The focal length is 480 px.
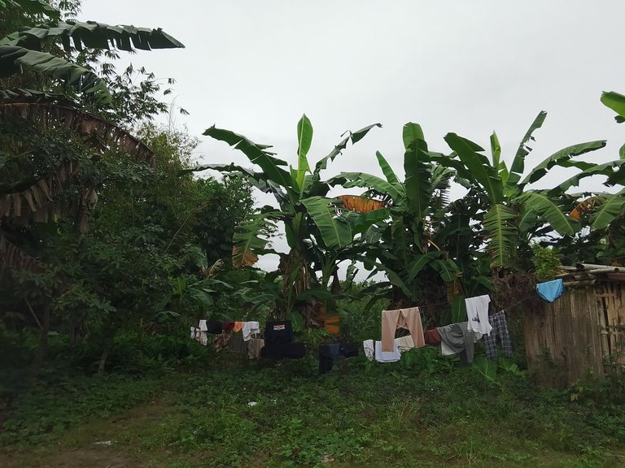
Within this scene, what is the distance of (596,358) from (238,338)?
6011 mm

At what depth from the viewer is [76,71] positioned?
5.64 metres

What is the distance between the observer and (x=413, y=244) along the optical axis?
923 centimetres

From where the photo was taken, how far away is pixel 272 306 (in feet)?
29.7

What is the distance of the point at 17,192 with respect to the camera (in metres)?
5.88

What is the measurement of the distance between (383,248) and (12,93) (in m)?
6.39

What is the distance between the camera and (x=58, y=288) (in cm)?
651

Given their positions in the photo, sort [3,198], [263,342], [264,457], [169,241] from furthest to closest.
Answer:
[169,241] → [263,342] → [3,198] → [264,457]

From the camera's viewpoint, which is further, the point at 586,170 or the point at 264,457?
the point at 586,170

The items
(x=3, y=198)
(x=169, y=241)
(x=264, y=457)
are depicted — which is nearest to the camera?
(x=264, y=457)

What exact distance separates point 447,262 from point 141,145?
17.9ft

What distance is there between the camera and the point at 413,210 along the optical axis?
8742 mm

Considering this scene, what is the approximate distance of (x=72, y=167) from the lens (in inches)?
260

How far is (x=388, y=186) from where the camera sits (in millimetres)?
9578

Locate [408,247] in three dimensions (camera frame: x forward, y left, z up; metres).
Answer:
(9.08, -1.84, -0.26)

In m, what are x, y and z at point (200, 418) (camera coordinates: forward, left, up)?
(5.85, 1.37, -2.26)

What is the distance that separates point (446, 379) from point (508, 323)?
1619 mm

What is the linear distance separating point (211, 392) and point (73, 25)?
214 inches

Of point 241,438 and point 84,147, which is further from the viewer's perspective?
point 84,147

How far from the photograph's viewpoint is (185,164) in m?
12.8

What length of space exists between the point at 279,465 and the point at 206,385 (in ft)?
11.1

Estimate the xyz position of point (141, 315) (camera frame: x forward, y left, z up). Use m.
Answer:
(8.02, 2.88, -1.38)

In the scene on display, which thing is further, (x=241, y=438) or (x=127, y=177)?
(x=127, y=177)
